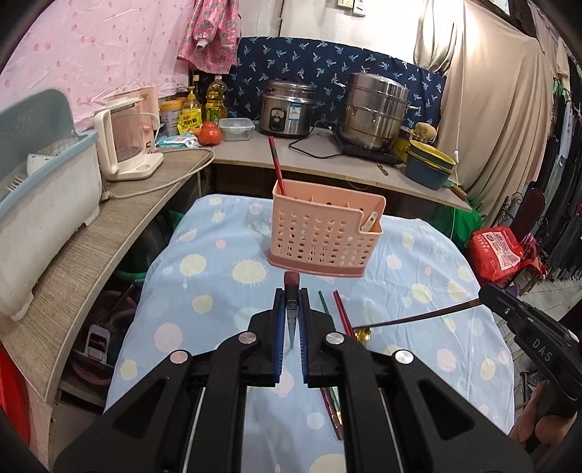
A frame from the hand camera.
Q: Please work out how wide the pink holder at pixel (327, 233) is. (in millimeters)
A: About 179 mm
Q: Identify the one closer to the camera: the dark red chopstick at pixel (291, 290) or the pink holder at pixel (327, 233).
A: The dark red chopstick
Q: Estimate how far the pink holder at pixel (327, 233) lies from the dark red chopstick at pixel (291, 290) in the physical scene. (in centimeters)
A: About 24.5 cm
